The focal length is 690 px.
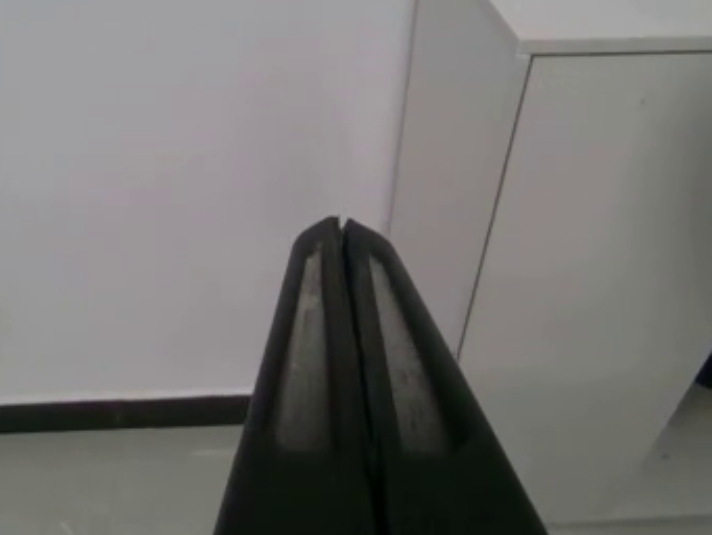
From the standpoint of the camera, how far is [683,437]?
1.016 metres

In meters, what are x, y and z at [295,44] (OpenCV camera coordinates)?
(-0.064, -0.230, 0.707)

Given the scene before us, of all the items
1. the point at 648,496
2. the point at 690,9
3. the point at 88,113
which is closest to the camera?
the point at 690,9

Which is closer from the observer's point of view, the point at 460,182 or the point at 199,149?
the point at 460,182

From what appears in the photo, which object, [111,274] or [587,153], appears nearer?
[587,153]

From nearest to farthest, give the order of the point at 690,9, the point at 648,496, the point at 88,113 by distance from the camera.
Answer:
the point at 690,9 → the point at 88,113 → the point at 648,496

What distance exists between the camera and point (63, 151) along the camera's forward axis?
2.462 ft

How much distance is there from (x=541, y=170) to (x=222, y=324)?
598 mm

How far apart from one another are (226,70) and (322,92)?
106 millimetres

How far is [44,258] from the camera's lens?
0.849 meters

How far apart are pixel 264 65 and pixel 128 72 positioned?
0.143m

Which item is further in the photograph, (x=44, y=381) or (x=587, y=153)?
(x=44, y=381)

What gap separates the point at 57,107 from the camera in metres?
0.713

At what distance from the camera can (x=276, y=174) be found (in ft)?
2.656

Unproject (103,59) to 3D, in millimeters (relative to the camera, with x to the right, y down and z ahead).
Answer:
(-261, -215, 685)

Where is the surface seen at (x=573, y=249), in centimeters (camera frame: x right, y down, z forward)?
(16.6, -1.4, 55.0)

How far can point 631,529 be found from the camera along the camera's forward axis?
1.032m

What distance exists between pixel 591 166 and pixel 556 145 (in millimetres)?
36

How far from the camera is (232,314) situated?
962 millimetres

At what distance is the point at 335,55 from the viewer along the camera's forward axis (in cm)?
72.0

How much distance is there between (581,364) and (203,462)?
0.650 metres

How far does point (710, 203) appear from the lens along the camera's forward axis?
541 mm

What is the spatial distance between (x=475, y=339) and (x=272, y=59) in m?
0.355
